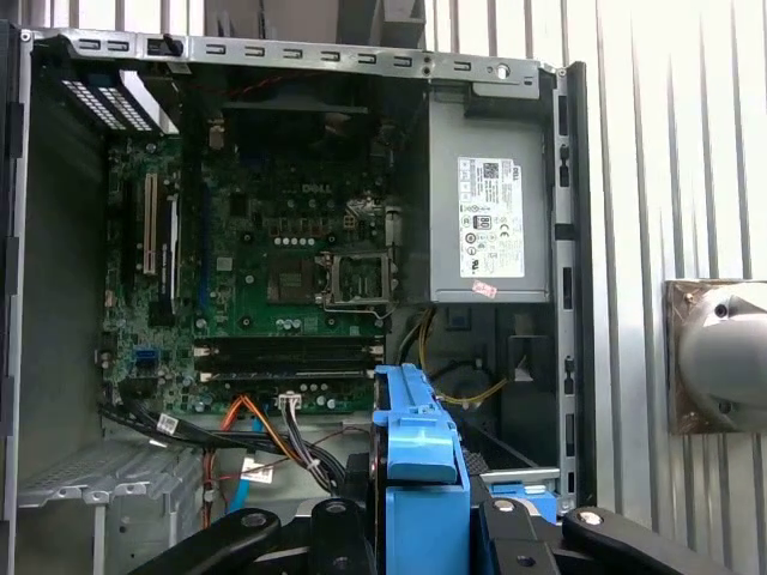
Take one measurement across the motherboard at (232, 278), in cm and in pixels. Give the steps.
True size ≈ 24.7 cm
Opposite edges: (106, 271), (395, 287)
Size in pixels = √((395 - 106)² + (287 - 271)²) = 289 px
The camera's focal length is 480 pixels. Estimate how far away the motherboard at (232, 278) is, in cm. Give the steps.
Depth = focal length · true size / size in pixels = 480 · 24.7 / 289 = 41.0 cm
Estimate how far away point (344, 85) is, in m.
0.297
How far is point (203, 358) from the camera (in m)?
0.400
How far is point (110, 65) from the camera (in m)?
0.277
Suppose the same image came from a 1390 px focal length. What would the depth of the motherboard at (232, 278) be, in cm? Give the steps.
Depth = focal length · true size / size in pixels = 1390 · 24.7 / 289 = 118.8 cm
